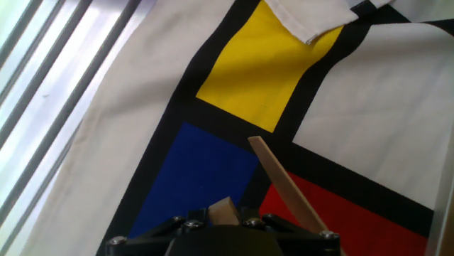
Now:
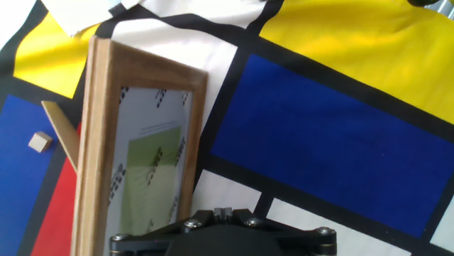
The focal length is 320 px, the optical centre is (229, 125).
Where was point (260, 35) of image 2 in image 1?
out of view
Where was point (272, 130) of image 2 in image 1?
out of view
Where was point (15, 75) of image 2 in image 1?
[199, 95]
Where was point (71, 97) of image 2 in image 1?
[271, 130]
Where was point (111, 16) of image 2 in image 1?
[355, 16]
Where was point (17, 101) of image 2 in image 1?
[196, 131]
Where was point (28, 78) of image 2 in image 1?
[216, 100]
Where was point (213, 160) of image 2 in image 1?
out of view
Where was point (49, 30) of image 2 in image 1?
[259, 34]
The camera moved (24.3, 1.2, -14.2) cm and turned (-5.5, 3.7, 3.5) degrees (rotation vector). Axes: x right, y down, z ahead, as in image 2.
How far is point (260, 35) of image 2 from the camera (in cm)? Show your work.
Same point in image 1: out of view, so can't triangulate
Depth: about 45.8 cm
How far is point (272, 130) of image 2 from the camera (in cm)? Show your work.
Same point in image 1: out of view, so can't triangulate
Depth: about 48.0 cm
